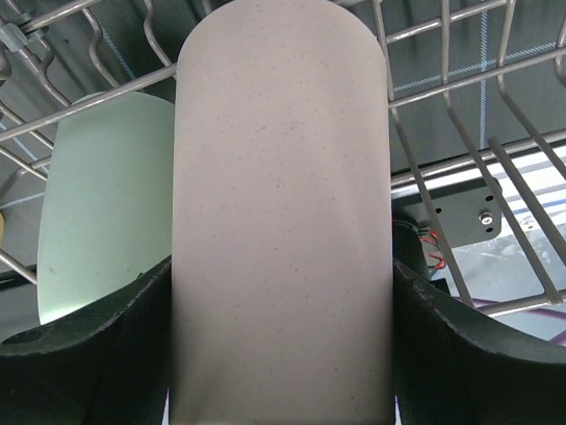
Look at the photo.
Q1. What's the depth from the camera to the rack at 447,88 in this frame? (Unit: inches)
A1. Roughly 8.5 inches.

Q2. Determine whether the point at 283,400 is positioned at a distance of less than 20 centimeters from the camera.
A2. yes

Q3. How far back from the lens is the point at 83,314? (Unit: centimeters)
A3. The point at 83,314 sits about 9.1 centimeters away.

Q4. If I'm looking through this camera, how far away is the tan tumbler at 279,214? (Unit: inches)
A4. It's roughly 4.1 inches from the lens.

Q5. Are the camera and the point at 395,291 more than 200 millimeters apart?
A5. no

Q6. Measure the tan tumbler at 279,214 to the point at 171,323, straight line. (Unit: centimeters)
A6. My estimate is 4.9 centimeters.

